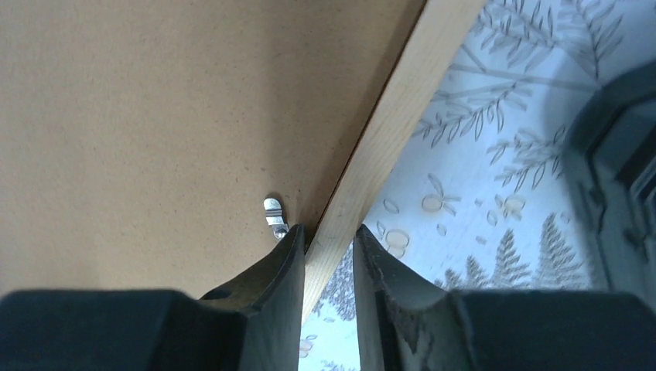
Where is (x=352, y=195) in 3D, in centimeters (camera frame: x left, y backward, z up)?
(-0.9, -13.6, -0.2)

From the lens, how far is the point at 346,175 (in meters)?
0.13

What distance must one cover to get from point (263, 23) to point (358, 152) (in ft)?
0.19

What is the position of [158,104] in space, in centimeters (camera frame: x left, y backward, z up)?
(7.1, -13.6, 3.5)

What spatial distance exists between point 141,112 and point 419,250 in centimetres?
13.7

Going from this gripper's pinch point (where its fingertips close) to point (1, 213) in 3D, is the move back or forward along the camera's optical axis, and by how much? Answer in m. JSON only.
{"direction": "forward", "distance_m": 0.024}

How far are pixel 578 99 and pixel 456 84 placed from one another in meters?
0.04

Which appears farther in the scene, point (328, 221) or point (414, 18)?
point (328, 221)

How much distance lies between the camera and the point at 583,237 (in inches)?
5.61

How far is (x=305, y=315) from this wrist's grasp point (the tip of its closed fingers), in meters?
0.05

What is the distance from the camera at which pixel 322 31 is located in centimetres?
11.7

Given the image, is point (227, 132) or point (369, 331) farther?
point (227, 132)

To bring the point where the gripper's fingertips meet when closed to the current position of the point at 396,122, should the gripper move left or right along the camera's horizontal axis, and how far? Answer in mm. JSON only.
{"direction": "right", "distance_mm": 25}

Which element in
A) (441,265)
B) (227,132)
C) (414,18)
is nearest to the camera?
(414,18)

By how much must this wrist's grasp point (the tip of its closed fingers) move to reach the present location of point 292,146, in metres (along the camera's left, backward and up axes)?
(0.015, 0.012, 0.036)

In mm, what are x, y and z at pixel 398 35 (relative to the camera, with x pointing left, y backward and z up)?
(-23, -114, 53)

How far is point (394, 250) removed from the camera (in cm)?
16.1

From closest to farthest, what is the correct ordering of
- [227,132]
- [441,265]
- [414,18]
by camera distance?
[414,18] < [227,132] < [441,265]

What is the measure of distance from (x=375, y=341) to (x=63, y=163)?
0.540ft

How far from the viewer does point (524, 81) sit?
119mm

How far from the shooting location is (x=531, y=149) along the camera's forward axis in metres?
0.13

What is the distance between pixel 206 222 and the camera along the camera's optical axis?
16.0 centimetres

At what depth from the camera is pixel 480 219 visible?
0.480ft

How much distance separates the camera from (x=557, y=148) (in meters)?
0.13

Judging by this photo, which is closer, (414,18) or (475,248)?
(414,18)

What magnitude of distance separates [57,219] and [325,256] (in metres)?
0.14

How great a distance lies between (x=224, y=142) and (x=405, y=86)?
76 millimetres
